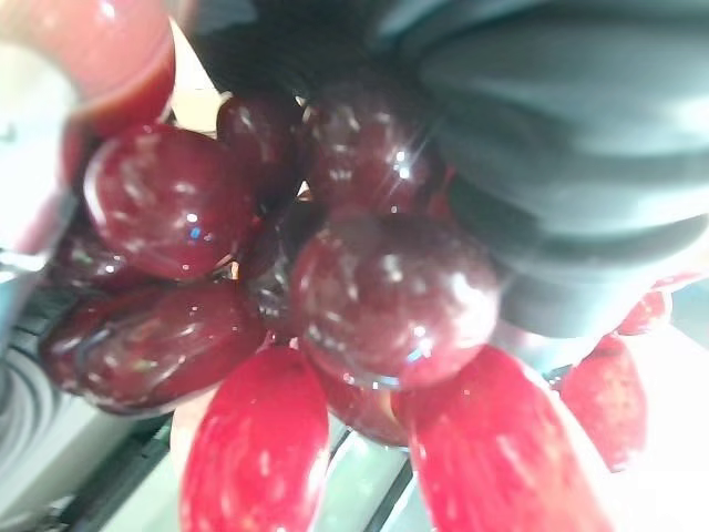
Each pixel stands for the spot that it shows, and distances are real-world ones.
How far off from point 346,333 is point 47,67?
6.8 centimetres

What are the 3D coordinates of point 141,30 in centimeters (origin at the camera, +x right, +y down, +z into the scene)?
(-4.0, -4.7, 6.3)

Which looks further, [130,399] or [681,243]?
[130,399]

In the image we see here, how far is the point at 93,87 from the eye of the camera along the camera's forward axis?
0.207 ft

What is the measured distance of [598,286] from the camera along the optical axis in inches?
2.01

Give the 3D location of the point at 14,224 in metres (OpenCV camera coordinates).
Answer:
(-0.064, -0.011, 0.063)

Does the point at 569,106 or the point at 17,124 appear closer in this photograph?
the point at 569,106

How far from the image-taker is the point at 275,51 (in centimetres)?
6.3

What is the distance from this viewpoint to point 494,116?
0.04m

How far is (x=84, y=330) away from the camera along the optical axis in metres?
0.07

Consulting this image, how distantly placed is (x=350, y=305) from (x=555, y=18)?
39mm

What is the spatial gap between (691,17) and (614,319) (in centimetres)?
4.3

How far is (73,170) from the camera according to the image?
67mm

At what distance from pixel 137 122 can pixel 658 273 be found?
0.303 feet

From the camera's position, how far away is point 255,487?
0.06 meters

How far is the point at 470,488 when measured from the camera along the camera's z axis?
5.3 cm

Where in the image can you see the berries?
(388,299)
